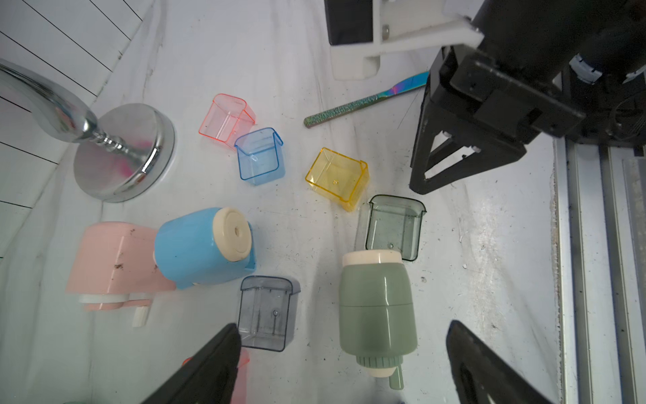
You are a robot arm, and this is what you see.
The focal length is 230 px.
Operator: Of the grey tray seen at (267, 311) and the point at (568, 111), which one is farther from the camera?
Robot: Farther: the grey tray seen at (267, 311)
Operator: Quick one: depth of the point at (168, 357)? I need it in centimetres.
Robot: 24.4cm, roughly.
Operator: Is the point at (579, 253) further back in the scene than the point at (246, 32)?
Robot: nope
